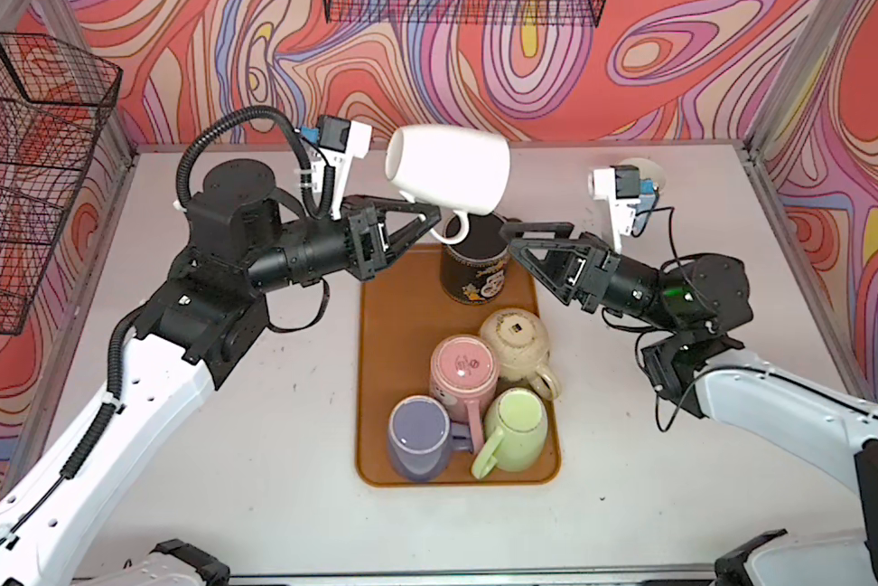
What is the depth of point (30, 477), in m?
0.432
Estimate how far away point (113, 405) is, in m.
0.464
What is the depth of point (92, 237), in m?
1.157
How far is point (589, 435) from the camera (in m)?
0.892
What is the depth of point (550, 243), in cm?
64.0
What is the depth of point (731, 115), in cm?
123.5
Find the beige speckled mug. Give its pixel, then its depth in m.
(519, 339), 0.882 m
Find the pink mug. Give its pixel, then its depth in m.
(464, 367), 0.831 m
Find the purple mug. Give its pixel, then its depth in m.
(421, 430), 0.812 m
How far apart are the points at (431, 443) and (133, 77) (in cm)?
80.0
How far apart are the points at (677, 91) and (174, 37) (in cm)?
87.3
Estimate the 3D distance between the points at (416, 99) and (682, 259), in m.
0.658
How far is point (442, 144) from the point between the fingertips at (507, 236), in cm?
12.7
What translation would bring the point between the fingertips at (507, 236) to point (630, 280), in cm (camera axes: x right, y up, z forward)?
12.1, -4.4, -2.0
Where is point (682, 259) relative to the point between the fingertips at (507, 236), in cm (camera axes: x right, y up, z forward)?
16.5, -2.0, -4.1
